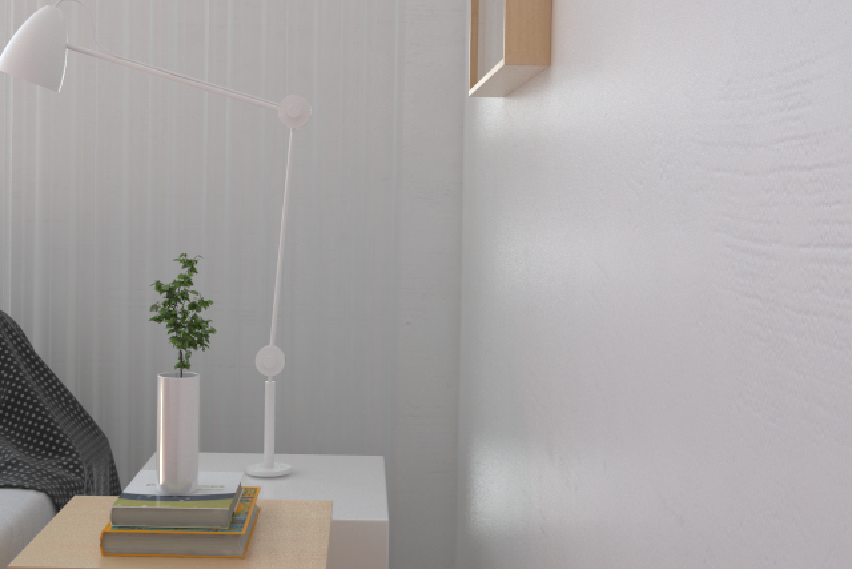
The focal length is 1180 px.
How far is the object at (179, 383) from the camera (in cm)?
141.6
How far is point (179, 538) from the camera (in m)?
1.423
